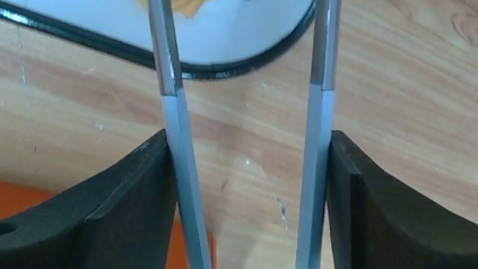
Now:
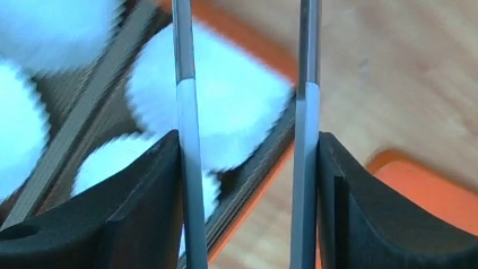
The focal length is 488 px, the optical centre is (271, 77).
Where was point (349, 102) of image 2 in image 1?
[279, 250]
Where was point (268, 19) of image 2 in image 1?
hidden
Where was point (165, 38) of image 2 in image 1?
hidden
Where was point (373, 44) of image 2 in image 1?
[290, 188]
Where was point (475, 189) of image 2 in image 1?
out of view
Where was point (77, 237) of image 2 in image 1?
on the gripper
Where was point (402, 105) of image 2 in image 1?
hidden
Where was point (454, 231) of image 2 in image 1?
on the gripper
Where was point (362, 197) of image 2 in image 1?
on the gripper
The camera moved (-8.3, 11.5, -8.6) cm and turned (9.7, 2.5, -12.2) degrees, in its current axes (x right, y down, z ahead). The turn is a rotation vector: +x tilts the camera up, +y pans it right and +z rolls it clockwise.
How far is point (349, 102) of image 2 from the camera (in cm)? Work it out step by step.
Same point in image 1: (279, 250)
Lens distortion: small
With the camera's turn undone = (279, 250) rotated by (-9.7, -2.5, 12.2) degrees = (209, 345)
Shift in y = 345 − 102 = 243 px
Pixels from centre = 345 − 77 = 268 px
Depth = (focal length × move down − pixels from centre × move ahead) / shift = (488 × 11.5 − 268 × (-8.6)) / 243 = (5612 − (-2304.8)) / 243 = 7916.8 / 243 = 32.6 cm
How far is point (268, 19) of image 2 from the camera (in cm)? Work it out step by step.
Same point in image 1: hidden, so can't triangulate
Estimated depth ≈ 30.2 cm
